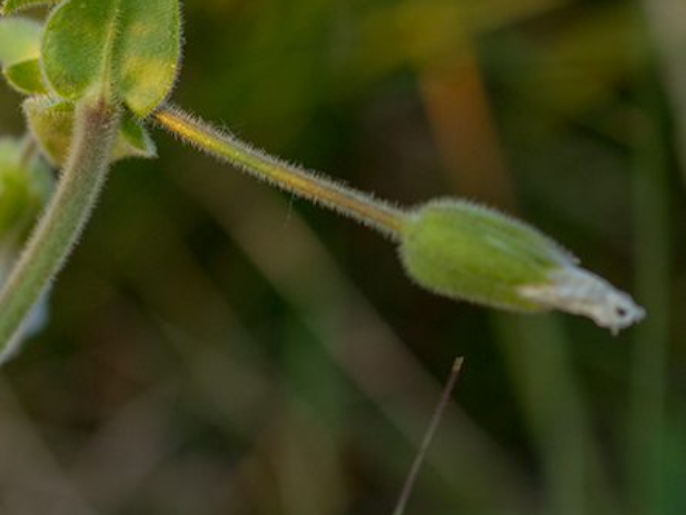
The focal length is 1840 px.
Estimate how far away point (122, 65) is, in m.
0.083
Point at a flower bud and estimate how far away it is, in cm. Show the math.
Position in the image: (504, 265)
Opposite edges: (403, 227), (642, 315)
Size in pixels = √((642 - 403)² + (315 - 227)²) = 255 px
Actual size ≈ 1.2 cm
Distance = focal length · actual size / size in pixels = 1840 · 1.2 / 255 = 8.7 cm
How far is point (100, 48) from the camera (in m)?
0.083
